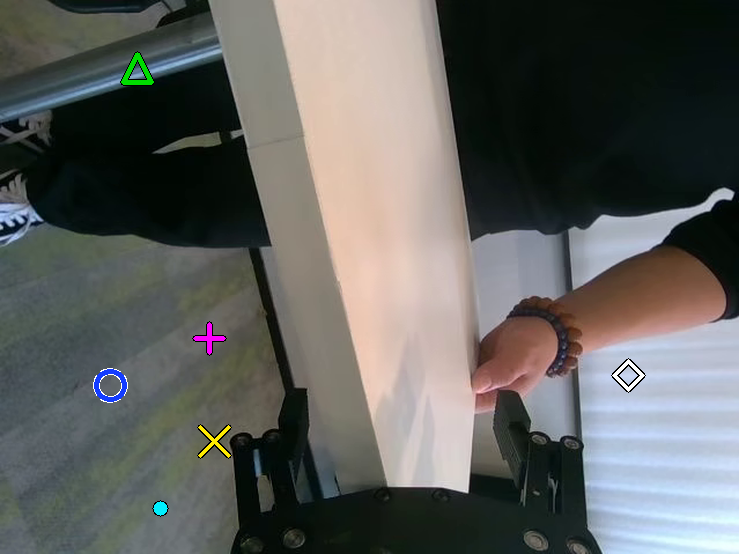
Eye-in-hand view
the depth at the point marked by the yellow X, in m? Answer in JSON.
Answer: {"answer_m": 1.28}
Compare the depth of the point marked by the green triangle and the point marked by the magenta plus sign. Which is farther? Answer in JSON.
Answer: {"answer": "point marked by the magenta plus sign"}
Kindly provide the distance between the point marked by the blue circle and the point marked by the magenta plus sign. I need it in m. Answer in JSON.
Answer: {"answer_m": 0.36}
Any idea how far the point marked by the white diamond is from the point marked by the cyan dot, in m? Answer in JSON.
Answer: {"answer_m": 1.31}
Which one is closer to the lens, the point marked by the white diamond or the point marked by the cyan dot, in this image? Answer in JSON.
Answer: {"answer": "point marked by the cyan dot"}
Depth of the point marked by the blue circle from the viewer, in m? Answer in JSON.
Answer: {"answer_m": 0.97}
